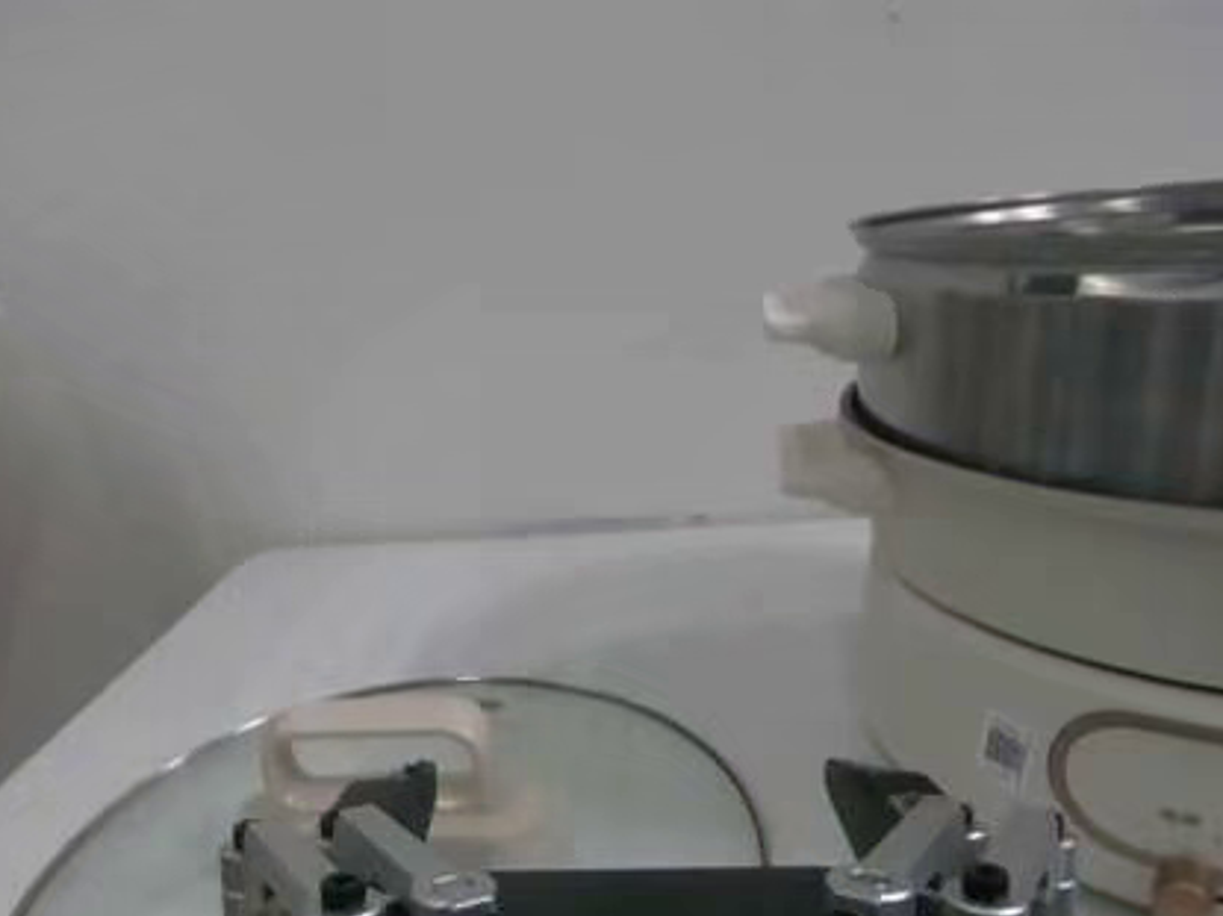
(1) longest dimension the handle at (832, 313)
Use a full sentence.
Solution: Measured along its longest side, the handle at (832, 313) is about 1.8 inches.
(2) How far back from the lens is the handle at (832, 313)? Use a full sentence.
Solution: The handle at (832, 313) lies at roughly 13.6 inches from the camera.
